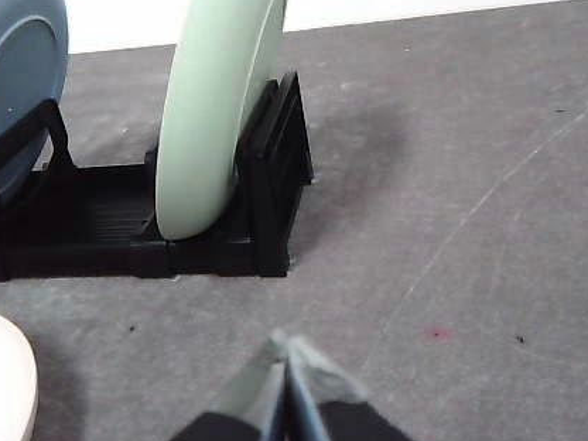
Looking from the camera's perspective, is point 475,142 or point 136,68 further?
point 136,68

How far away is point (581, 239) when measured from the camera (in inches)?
13.75

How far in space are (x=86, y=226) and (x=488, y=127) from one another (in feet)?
0.98

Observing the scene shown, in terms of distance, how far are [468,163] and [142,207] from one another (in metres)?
0.23

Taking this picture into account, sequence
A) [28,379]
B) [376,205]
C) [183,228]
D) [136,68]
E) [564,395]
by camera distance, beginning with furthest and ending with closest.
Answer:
[136,68], [376,205], [183,228], [28,379], [564,395]

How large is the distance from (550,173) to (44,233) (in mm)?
336

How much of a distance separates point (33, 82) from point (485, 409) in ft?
1.10

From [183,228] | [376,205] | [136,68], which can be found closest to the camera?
[183,228]

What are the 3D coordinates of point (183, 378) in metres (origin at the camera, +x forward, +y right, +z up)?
(0.307, -0.054, -0.076)

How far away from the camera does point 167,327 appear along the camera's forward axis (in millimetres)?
339

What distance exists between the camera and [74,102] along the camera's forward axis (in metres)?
0.67

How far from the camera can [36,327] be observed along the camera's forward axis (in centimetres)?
35.7

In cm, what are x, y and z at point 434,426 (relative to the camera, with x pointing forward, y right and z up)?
(26.1, 5.8, -8.5)

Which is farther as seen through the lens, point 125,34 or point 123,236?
point 125,34

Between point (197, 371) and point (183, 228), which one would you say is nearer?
point (197, 371)

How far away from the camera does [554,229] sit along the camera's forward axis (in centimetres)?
36.1

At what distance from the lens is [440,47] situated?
640 mm

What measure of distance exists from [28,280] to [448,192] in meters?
0.27

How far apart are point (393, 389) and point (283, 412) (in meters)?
0.18

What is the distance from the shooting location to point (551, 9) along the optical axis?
688 mm

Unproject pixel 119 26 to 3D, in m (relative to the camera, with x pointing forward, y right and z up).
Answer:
(0.804, -0.219, 0.244)

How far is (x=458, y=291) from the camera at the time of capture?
1.077ft

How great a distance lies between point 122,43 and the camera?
2.675ft
